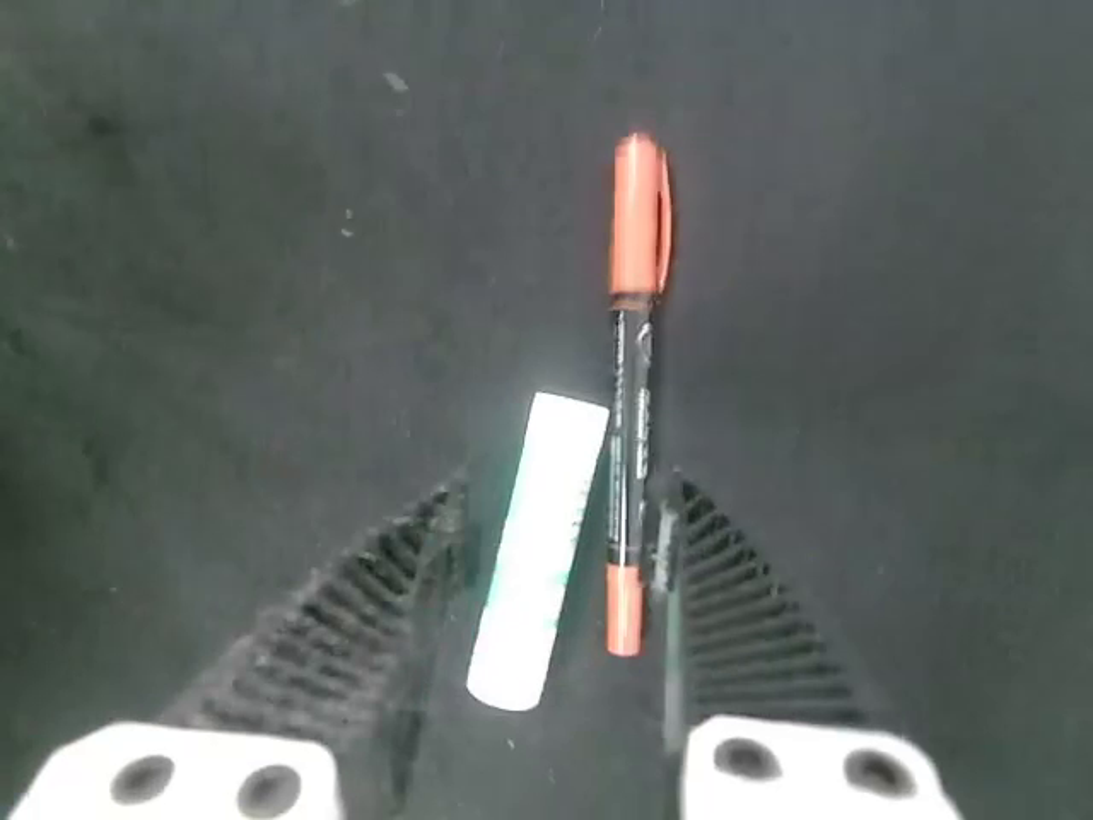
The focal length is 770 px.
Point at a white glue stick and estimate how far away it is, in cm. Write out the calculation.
Pixel: (564, 439)
Edges: (498, 707), (572, 400)
Size in the image = sqrt((572 - 498)^2 + (707 - 400)^2) = 316 px
Physical size ≈ 8.4 cm
Distance = focal length * physical size / size in the image = 770 * 8.4 / 316 = 20.5 cm
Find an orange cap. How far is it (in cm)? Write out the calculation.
Pixel: (642, 195)
Edges: (639, 292), (645, 135)
Size in the image = sqrt((645 - 639)^2 + (292 - 135)^2) = 157 px
Physical size ≈ 4.3 cm
Distance = focal length * physical size / size in the image = 770 * 4.3 / 157 = 21.1 cm
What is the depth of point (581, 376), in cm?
21.9
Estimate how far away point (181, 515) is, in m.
0.209
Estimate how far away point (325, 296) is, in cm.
21.2
